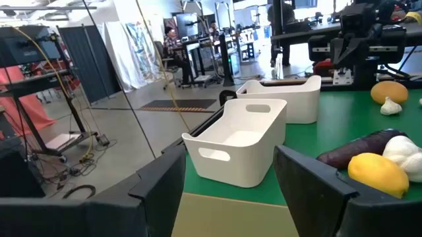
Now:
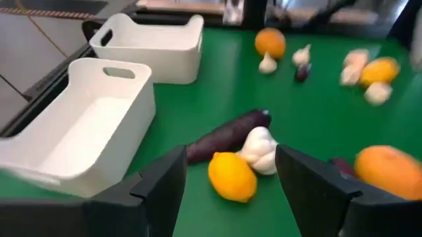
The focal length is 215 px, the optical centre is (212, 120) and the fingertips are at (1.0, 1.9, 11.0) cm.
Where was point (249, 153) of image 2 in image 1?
[393, 154]
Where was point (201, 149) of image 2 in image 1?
[337, 157]
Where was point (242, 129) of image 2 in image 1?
[378, 141]
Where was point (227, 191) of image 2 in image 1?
[376, 180]
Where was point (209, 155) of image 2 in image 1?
[346, 164]
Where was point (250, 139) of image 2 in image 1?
[391, 144]
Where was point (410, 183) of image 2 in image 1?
out of view
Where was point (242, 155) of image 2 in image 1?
[385, 157]
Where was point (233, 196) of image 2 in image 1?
[383, 185]
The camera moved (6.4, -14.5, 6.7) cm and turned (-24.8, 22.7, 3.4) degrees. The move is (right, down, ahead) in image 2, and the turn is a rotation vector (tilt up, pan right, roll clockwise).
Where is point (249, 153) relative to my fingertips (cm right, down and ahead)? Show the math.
Same point in image 1: (393, 154)
Lens distortion: small
Corrected for the turn = (393, 154) rotated by (24.8, -22.7, -3.4) degrees = (281, 54)
Parallax in y = 54 − 153 = -99 px
Pixels from centre = 54 − 120 = -66 px
Depth = (focal length × move down − pixels from centre × move ahead) / parallax = (215 × (-14.5) − (-66) × 6.7) / (-99) = (-3117.5 − (-442.2)) / (-99) = -2675.3 / (-99) = 27.0 cm
Right of the camera = (x − centre x) × depth / focal length = (249 − 212) × 27.0 / 215 = 4.6 cm
Down from the camera = (y − centre y) × depth / focal length = (153 − 120) × 27.0 / 215 = 4.1 cm
From the fingertips = (right, down, depth) − fingertips = (4.6, 4.1, 27.0) − (1.0, 1.9, 11.0) = (3.6, 2.2, 16.0) cm
Between the fingers? no
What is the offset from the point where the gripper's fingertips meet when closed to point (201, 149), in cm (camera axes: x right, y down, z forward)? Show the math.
Same point in image 1: (337, 157)
Lens distortion: small
Corrected for the turn = (337, 157) rotated by (24.8, -22.7, -3.4) degrees = (240, 58)
Parallax in y = 58 − 149 = -91 px
Pixels from centre = 58 − 120 = -62 px
Depth = (focal length × move down − pixels from centre × move ahead) / parallax = (215 × (-14.5) − (-62) × 6.7) / (-91) = (-3117.5 − (-415.4)) / (-91) = -2702.1 / (-91) = 29.7 cm
Right of the camera = (x − centre x) × depth / focal length = (201 − 212) × 29.7 / 215 = -1.5 cm
Down from the camera = (y − centre y) × depth / focal length = (149 − 120) × 29.7 / 215 = 4.0 cm
From the fingertips = (right, down, depth) − fingertips = (-1.5, 4.0, 29.7) − (1.0, 1.9, 11.0) = (-2.5, 2.1, 18.7) cm
Between the fingers? no
